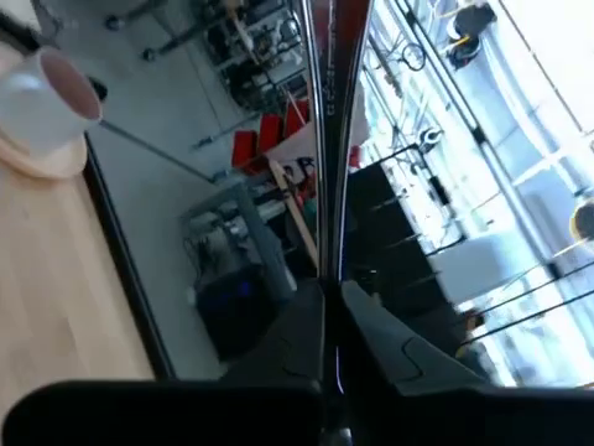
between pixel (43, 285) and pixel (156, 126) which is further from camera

My answer is pixel (156, 126).

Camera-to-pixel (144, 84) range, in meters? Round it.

Around 3.4m.

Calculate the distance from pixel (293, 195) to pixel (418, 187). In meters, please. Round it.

1.6m or so.

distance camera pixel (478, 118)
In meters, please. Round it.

Approximately 4.0m.

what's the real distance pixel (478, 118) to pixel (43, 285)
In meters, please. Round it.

Roughly 4.2m in a straight line.

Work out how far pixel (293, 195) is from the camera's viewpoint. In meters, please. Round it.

Maybe 2.7m.

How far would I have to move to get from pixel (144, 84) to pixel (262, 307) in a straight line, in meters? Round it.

Roughly 2.2m in a straight line.

